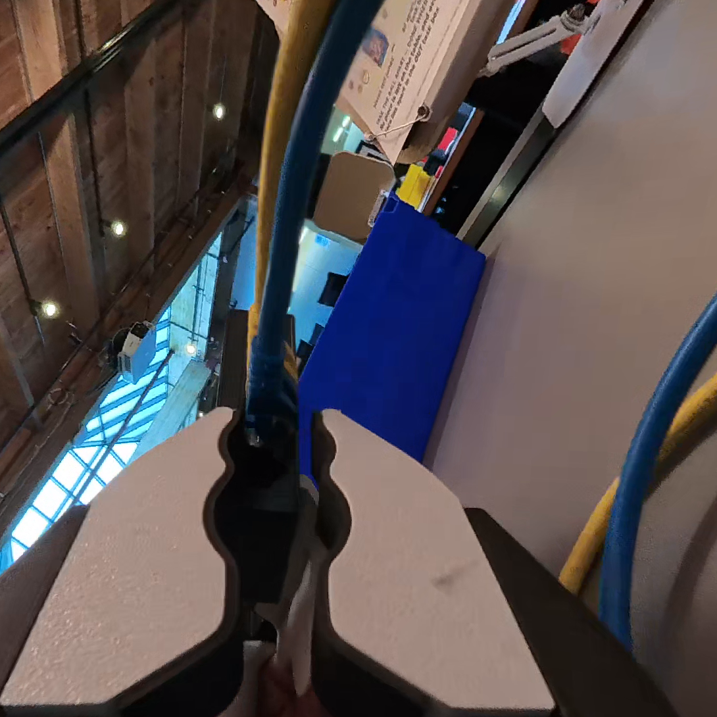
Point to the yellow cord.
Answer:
[295,22]

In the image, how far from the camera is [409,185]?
236.1 centimetres

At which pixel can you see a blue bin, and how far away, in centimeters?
[384, 336], 41.6 centimeters

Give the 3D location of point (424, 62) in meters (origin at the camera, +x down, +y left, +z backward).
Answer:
(-0.225, -0.044, -0.477)

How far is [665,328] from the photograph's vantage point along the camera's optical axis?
19.3cm

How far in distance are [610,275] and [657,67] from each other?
15.4cm

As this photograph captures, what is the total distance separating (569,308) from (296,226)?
8.12 inches

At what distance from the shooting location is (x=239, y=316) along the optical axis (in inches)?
7.20

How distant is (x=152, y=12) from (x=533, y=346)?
5.001 metres

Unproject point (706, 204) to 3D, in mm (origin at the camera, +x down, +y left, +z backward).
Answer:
(-48, -114, -212)

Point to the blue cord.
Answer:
(270, 377)

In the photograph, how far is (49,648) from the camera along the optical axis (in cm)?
5.9

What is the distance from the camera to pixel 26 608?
0.208 feet

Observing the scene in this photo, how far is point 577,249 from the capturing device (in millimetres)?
307

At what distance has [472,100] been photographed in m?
0.815

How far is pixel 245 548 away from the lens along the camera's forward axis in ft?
0.432
